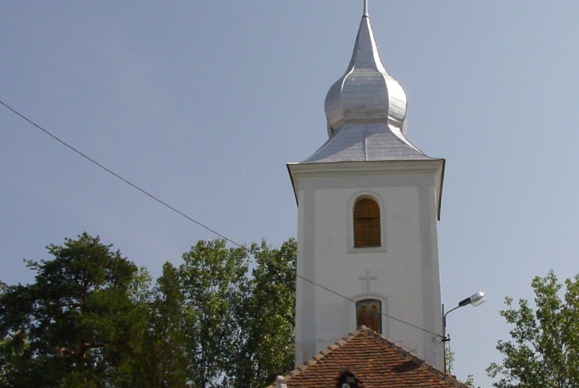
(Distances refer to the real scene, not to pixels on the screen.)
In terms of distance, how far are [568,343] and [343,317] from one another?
14.2 metres

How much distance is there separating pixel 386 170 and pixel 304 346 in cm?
646

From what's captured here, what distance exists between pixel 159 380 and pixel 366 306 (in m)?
12.3

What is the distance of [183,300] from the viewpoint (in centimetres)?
4674

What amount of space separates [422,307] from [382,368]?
7.50m

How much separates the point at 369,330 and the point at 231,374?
20771mm

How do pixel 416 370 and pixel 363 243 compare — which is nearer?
pixel 416 370

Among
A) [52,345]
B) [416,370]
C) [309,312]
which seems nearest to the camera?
[416,370]

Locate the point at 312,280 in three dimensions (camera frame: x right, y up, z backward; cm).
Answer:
(73, -274, -3313)

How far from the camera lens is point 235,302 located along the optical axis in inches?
1939

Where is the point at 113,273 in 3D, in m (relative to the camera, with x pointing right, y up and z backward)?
(-7.63, -3.46, -46.26)

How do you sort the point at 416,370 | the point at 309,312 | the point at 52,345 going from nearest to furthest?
the point at 416,370 → the point at 309,312 → the point at 52,345

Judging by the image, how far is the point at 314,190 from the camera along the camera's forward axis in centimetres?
3442

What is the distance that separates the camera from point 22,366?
41273 millimetres

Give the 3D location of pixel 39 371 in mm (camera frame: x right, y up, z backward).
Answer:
(-9517, -6800, -40680)

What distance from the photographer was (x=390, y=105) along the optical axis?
37195 mm

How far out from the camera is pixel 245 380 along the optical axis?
46.8 meters

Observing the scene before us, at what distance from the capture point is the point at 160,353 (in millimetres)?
42108

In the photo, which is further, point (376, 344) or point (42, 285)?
point (42, 285)

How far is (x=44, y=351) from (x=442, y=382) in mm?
23769

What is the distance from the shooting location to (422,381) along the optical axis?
79.1 feet

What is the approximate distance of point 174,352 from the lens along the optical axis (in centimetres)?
4257

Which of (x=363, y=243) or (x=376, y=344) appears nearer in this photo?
(x=376, y=344)
